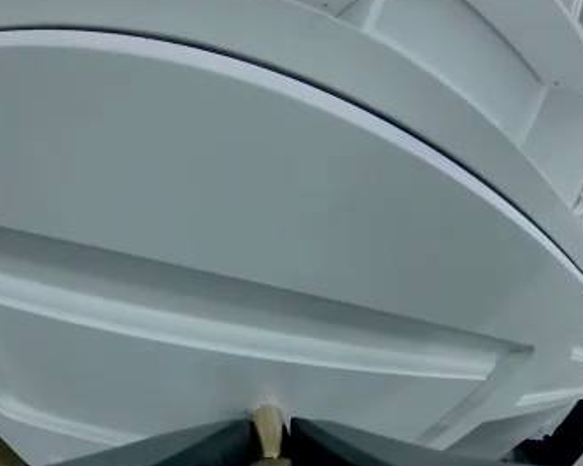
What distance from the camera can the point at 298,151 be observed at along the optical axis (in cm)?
8.5

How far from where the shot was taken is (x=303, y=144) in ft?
0.276

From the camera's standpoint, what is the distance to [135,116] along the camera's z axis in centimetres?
6.9

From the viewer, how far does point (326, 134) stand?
0.084 meters

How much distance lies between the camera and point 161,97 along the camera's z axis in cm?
6.9

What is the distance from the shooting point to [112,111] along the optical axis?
67 mm

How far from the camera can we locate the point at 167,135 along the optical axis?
2.90 inches

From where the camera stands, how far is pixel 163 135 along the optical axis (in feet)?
0.241

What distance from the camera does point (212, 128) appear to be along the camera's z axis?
0.076 meters
